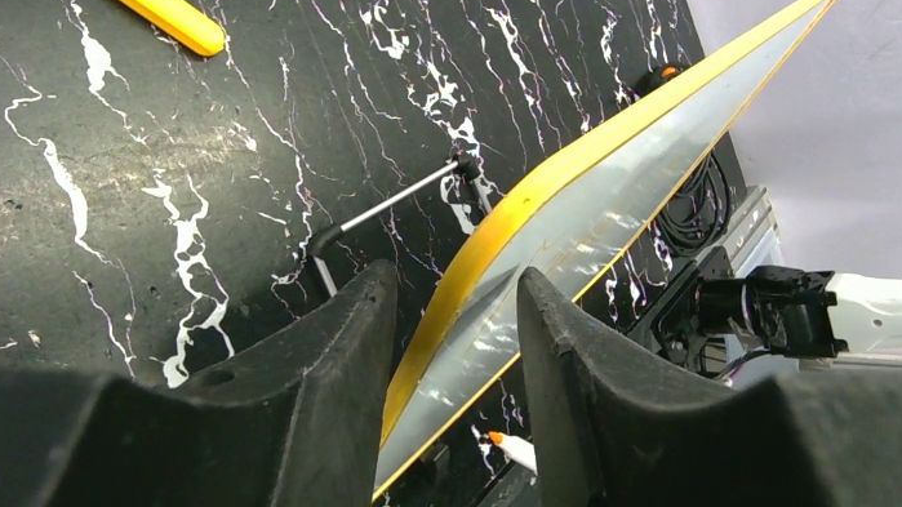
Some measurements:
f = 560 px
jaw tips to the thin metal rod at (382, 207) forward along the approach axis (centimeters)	15.7
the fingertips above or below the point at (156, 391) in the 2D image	above
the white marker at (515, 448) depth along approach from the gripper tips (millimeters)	45
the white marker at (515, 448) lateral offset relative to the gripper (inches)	1.7 to the right
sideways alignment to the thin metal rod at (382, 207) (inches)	2.0 to the left
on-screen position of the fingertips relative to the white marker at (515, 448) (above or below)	above
